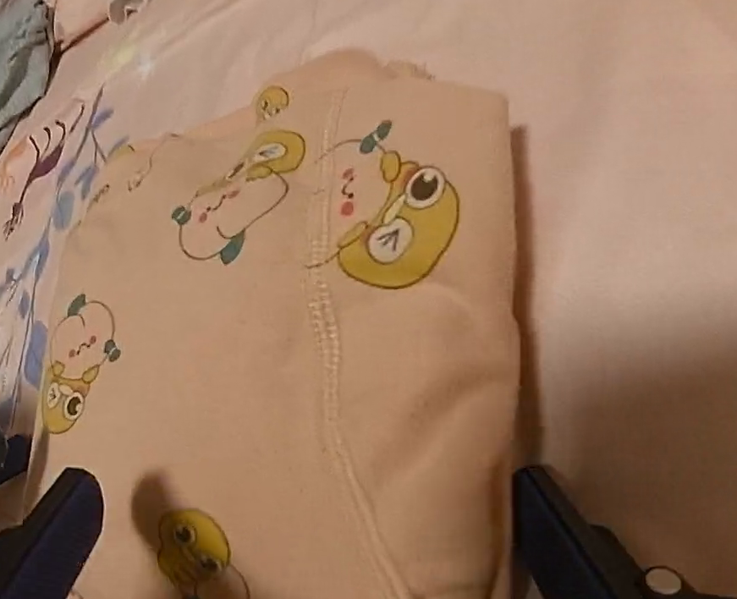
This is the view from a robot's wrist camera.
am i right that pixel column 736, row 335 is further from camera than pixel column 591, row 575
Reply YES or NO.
YES
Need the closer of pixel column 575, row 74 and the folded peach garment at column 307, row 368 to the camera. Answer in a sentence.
Out of pixel column 575, row 74 and the folded peach garment at column 307, row 368, closest to the camera is the folded peach garment at column 307, row 368.
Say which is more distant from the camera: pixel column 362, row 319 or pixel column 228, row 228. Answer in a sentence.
Of pixel column 362, row 319 and pixel column 228, row 228, the more remote from the camera is pixel column 228, row 228.
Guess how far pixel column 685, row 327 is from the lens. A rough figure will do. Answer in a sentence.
Pixel column 685, row 327 has a depth from the camera of 102 millimeters.
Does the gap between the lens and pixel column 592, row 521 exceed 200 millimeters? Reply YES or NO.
NO
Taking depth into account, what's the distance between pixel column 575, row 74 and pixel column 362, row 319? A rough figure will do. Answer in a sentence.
As the crow flies, pixel column 575, row 74 to pixel column 362, row 319 is 105 millimeters.
